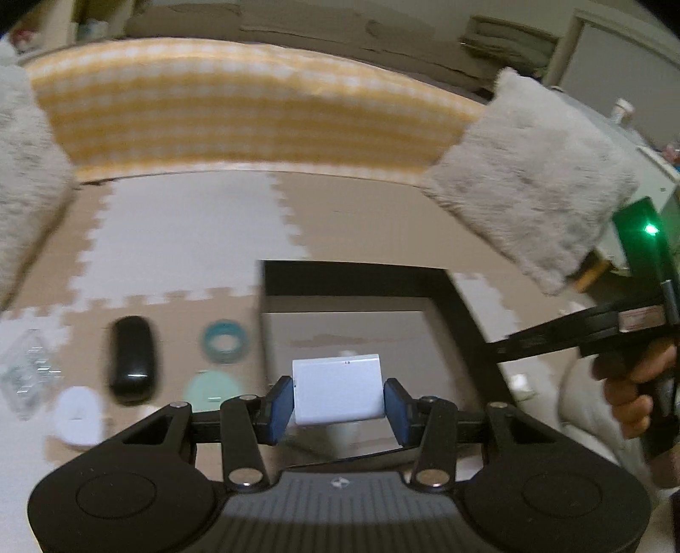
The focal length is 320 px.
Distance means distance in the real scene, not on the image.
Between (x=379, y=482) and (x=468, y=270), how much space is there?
1.538 ft

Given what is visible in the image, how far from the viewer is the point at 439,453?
0.07m

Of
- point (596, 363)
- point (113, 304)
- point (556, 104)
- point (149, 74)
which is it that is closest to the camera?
point (596, 363)

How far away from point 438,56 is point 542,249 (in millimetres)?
1650

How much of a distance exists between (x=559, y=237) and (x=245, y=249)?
1.743 ft

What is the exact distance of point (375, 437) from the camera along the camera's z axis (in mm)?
250

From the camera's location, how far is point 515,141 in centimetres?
46.1

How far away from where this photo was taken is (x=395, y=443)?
0.822 feet

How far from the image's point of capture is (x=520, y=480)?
0.05 m

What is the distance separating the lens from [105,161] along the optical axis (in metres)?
0.39

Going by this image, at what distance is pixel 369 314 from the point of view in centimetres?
34.8

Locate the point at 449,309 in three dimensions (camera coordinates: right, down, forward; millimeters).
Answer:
(117, 0, 323)

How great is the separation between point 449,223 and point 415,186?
0.14 meters

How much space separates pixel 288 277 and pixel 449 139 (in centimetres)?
50.4

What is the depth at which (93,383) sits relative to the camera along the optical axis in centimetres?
21.3

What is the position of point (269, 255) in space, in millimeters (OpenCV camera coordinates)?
(-84, -66, 376)

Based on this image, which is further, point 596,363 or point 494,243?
point 494,243

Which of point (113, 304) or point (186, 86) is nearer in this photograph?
point (113, 304)

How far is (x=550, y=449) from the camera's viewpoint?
0.201ft

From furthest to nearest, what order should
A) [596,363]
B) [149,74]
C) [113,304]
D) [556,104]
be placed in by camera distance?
[556,104]
[149,74]
[113,304]
[596,363]

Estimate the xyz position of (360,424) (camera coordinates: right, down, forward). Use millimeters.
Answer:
(18, 96, 256)

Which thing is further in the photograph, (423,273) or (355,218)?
(355,218)

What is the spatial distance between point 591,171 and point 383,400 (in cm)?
57.9
